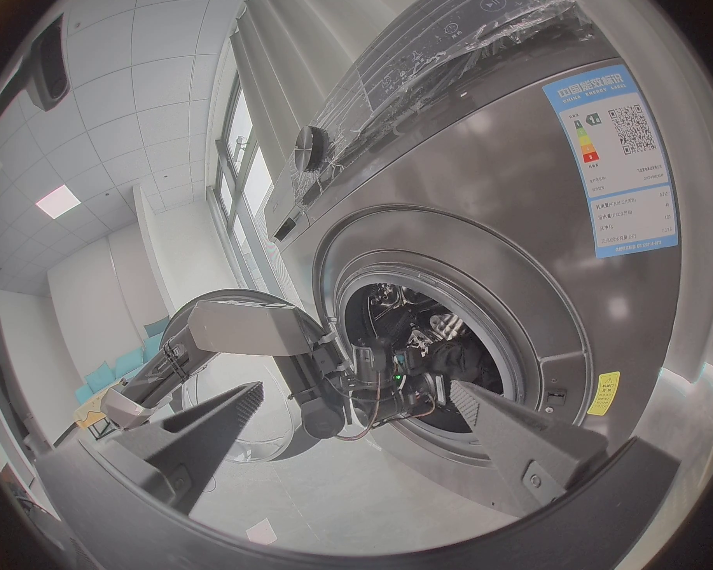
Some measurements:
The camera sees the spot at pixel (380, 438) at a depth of 50.3 cm.
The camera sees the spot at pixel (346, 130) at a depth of 16.8 cm.
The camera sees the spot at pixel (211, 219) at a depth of 316.2 cm.
